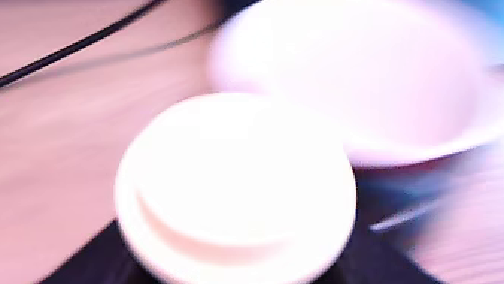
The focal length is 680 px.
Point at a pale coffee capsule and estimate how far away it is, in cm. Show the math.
Location: (236, 196)
Edge pixels: (124, 157), (320, 274)
Size in pixels = sqrt((320 - 124)^2 + (274 - 157)^2) = 228 px
Actual size: about 3.1 cm
Depth = focal length * actual size / size in pixels = 680 * 3.1 / 228 = 9.2 cm
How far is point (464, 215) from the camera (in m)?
0.272
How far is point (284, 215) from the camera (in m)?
0.085
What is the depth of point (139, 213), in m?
0.090
